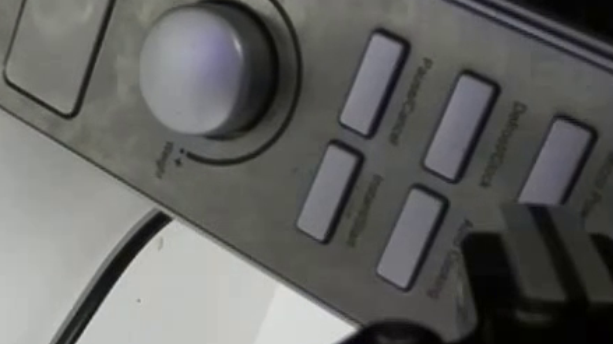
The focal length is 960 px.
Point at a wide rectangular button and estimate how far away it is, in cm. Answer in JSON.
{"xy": [422, 213], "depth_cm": 20.5}
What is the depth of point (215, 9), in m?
0.212
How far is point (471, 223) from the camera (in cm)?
20.1
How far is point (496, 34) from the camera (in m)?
0.195
